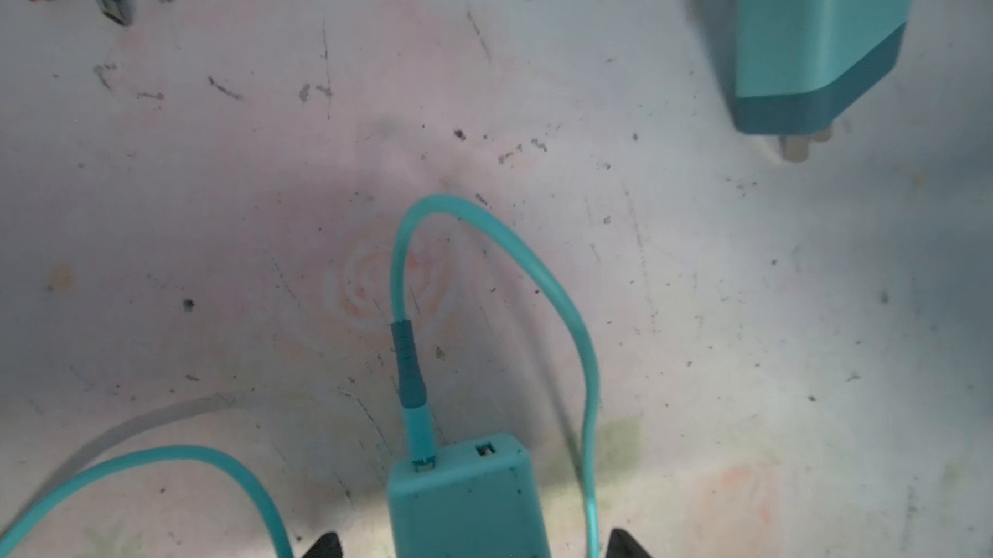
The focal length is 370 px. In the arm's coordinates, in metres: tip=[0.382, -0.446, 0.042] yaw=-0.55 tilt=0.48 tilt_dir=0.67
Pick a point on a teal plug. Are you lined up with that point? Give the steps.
Teal plug: at (465, 507)
Where the gripper would land: (466, 543)
Error right in the image ≈ 0.001 m
Error up in the image ≈ 0.009 m
Image right, in the arm's axes = (cos(yaw), sin(yaw)) = (cos(-0.55), sin(-0.55)) = (0.853, -0.523)
Image up, in the arm's axes = (-sin(yaw), cos(yaw)) = (0.523, 0.853)
Move = error right × image right + error up × image up = 0.001 × (0.853, -0.523) + 0.009 × (0.523, 0.853) = (0.006, 0.007) m
Target = tip + move = (0.382, -0.446) + (0.006, 0.007) = (0.388, -0.439) m
Length of the move = √(0.006² + 0.007²) = 0.009 m
Lined up (within 0.02 m)? 0.009 < 0.02, so yes
